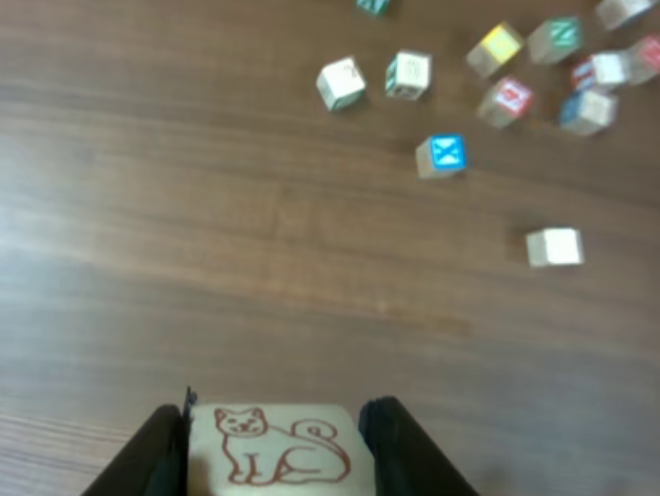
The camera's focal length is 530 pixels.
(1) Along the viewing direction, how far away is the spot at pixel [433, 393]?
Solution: about 46.1 cm
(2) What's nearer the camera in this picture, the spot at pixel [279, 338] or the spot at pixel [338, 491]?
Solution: the spot at pixel [338, 491]
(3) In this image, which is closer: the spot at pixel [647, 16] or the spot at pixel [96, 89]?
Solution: the spot at pixel [96, 89]
